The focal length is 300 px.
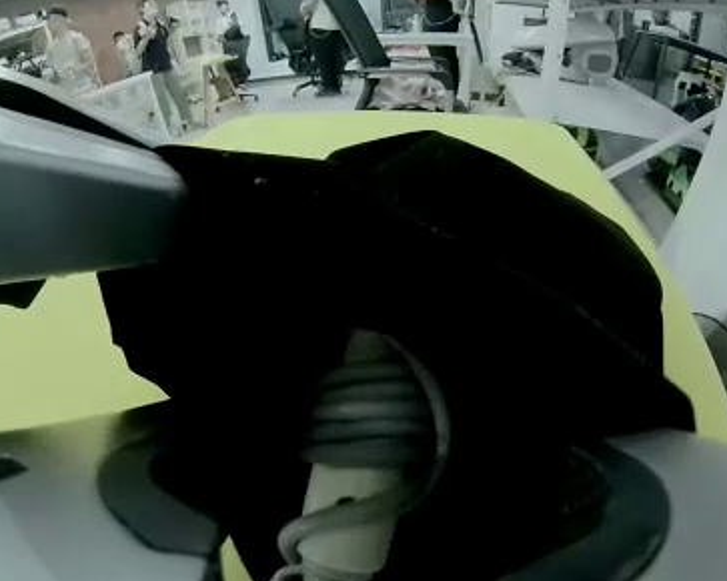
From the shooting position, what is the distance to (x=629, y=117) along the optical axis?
0.59 m

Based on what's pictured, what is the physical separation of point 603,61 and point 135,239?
1452 millimetres

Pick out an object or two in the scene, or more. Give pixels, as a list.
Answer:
- hair dryer [361,447]

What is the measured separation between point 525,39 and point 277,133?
3.584 feet

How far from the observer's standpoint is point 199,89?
2667 mm

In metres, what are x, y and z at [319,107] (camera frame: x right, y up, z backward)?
(-0.523, 2.090, -3.055)

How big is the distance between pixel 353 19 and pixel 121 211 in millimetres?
1434

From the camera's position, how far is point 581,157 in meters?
0.30

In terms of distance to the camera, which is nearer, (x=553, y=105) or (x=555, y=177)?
(x=555, y=177)

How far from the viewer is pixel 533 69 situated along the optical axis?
878 mm

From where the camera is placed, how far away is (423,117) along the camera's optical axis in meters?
0.43

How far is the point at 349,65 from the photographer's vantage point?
436.3 centimetres

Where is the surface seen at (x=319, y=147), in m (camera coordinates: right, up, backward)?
(-0.062, 0.196, -0.384)

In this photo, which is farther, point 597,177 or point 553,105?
point 553,105

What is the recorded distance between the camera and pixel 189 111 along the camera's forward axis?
9.128ft

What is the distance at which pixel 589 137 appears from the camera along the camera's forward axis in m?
0.99

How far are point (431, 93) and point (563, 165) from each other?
1091 mm
